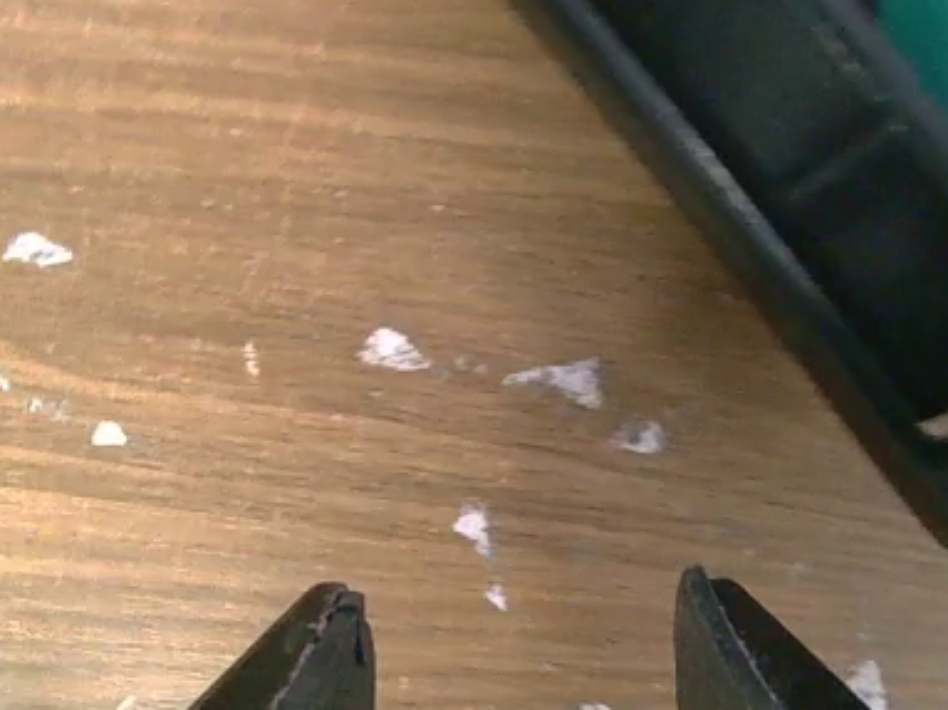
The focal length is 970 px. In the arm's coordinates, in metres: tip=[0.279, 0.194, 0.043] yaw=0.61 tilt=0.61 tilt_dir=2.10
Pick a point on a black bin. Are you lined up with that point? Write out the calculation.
Black bin: at (768, 82)
Going straight down, the gripper lands at: (511, 592)
Offset right in the image: about 0.025 m
Offset up in the image: about 0.055 m
Image right, in the arm's axes = (cos(yaw), sin(yaw)) = (cos(0.61), sin(0.61)) = (0.820, 0.573)
Image up, in the arm's axes = (-sin(yaw), cos(yaw)) = (-0.573, 0.820)
Move = offset right * image right + offset up * image up = 0.025 * (0.820, 0.573) + 0.055 * (-0.573, 0.820) = (-0.011, 0.059) m
New position = tip + move = (0.279, 0.194) + (-0.011, 0.059) = (0.268, 0.253) m
Length of the move = sqrt((-0.011)^2 + 0.059^2) = 0.060 m
Lined up (within 0.02 m)? 0.060 >= 0.02, so no
